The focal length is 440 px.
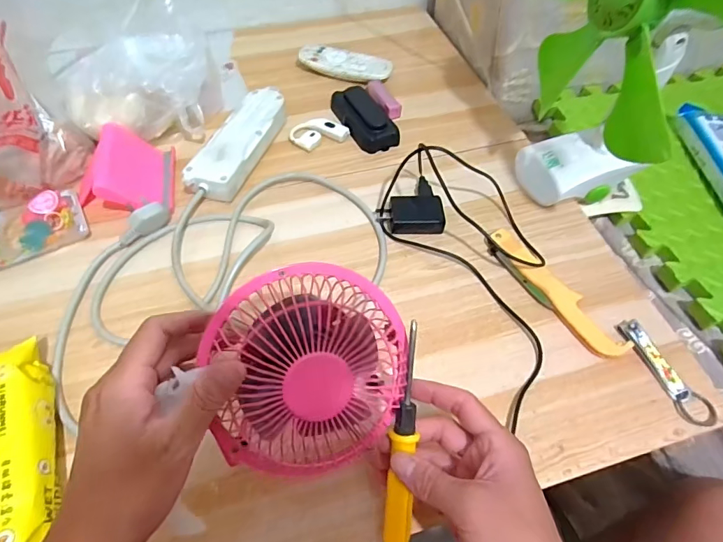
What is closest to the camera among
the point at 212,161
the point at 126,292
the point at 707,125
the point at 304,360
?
the point at 304,360

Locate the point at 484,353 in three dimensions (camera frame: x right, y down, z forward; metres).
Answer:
(0.107, 0.072, 0.396)

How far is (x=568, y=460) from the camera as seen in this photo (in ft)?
1.146

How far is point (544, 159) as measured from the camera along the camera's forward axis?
50.6cm

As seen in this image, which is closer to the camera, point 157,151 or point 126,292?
point 126,292

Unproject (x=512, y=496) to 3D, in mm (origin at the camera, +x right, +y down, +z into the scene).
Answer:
(81, 122, 244)

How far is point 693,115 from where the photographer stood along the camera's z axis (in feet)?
1.999

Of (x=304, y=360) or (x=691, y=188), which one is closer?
(x=304, y=360)

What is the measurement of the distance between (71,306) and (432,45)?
23.95 inches

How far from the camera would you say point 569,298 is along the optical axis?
0.420 meters

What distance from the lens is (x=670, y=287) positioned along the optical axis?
1.608ft

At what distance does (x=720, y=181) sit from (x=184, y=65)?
63.8cm

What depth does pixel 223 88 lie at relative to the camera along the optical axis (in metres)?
0.589

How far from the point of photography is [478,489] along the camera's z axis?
0.242 m

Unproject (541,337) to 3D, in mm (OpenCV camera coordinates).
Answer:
(160, 60, 406)

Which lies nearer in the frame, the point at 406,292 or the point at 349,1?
the point at 406,292

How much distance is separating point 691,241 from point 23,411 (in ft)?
2.118

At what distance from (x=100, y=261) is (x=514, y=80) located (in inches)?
22.10

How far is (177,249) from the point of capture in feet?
1.333

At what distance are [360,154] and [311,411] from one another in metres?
0.361

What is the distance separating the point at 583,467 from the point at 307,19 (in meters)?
0.713

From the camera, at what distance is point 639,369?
1.302 feet

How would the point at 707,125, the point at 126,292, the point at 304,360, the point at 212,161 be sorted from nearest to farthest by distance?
the point at 304,360 < the point at 126,292 < the point at 212,161 < the point at 707,125
